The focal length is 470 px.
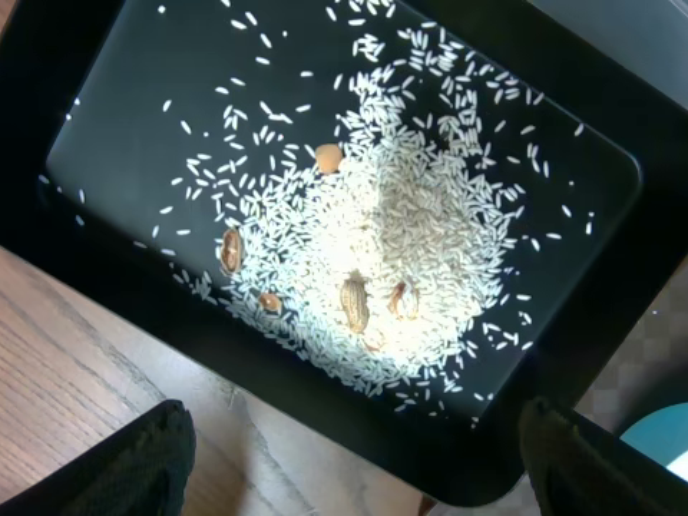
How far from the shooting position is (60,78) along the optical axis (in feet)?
0.678

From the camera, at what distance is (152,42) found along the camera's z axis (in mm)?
213

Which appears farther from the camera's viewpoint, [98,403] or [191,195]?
[98,403]

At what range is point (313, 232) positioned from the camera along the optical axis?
22.2 centimetres

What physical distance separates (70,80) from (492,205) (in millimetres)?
201

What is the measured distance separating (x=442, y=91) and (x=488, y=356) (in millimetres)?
129

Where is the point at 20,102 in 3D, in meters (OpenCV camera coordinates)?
(-0.135, -0.065, 0.195)

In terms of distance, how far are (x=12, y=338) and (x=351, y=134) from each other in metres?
0.202

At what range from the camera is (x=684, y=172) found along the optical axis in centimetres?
19.1

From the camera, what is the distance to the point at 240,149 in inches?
8.58

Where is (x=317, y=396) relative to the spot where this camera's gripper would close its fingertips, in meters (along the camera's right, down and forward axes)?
(-0.013, 0.032, 0.126)

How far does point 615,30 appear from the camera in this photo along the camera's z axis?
204 millimetres

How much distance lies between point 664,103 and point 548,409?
14.9 centimetres

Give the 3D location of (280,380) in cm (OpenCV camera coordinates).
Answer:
(-2.9, 5.6, 21.5)

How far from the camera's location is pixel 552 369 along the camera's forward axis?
214mm

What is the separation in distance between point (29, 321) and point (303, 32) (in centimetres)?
19.8

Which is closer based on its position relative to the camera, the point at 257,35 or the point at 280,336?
the point at 257,35

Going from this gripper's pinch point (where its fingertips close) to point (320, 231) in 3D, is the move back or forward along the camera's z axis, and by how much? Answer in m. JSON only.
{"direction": "forward", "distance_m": 0.126}

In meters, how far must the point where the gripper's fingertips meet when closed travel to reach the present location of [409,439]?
0.148

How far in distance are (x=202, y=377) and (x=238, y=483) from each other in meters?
0.063

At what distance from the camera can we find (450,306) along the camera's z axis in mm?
222

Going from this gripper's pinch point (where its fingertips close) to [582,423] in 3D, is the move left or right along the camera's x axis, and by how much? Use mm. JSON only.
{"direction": "right", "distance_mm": 39}

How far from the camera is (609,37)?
20.4 cm

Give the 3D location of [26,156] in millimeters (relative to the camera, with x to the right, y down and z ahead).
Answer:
(-145, -46, 213)
